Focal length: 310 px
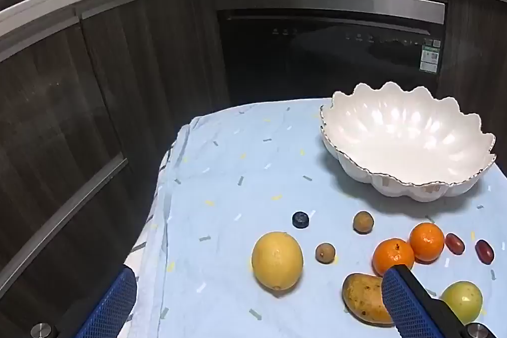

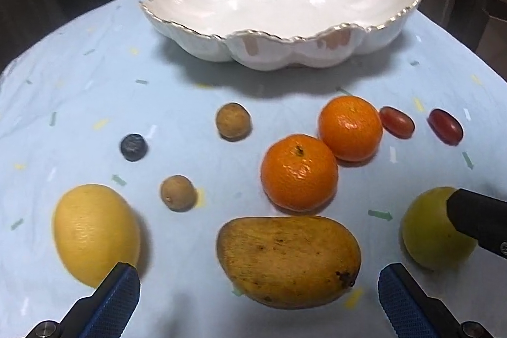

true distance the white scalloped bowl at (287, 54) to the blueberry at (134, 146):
13.1 cm
